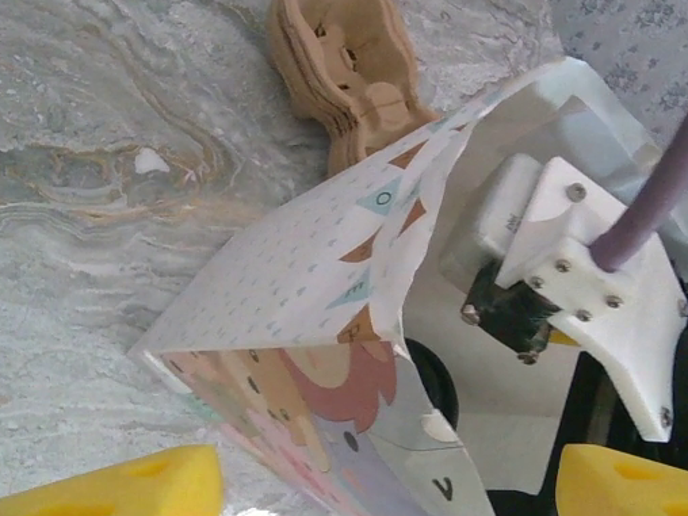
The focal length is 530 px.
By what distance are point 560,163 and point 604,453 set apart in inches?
3.62

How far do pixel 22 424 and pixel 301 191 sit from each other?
0.780 feet

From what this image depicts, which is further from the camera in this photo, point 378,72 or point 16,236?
point 378,72

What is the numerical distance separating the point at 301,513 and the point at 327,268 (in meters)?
0.252

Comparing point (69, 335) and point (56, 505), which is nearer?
point (56, 505)

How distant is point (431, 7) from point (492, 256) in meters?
0.508

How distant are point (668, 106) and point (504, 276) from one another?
2.328 feet

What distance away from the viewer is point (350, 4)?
1.355ft

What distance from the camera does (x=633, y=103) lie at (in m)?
0.719

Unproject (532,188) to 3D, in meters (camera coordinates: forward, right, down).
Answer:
(0.147, 0.053, -0.020)

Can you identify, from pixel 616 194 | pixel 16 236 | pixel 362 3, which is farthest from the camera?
pixel 362 3

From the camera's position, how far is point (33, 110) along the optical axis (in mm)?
328

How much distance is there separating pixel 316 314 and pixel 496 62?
542 millimetres

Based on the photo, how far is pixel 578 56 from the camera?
76.9 cm

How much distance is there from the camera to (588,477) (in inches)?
3.02

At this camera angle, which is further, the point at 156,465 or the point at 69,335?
the point at 69,335

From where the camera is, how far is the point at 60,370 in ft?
1.006

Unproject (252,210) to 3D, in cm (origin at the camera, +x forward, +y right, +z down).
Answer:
(39.5, -6.6, -3.4)

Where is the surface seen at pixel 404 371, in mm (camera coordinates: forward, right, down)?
(128, 15, 28)

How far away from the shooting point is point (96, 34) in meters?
0.359

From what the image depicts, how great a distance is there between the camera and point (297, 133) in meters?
0.432

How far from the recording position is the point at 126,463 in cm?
8.3

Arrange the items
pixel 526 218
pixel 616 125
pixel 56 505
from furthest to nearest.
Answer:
pixel 616 125 → pixel 526 218 → pixel 56 505
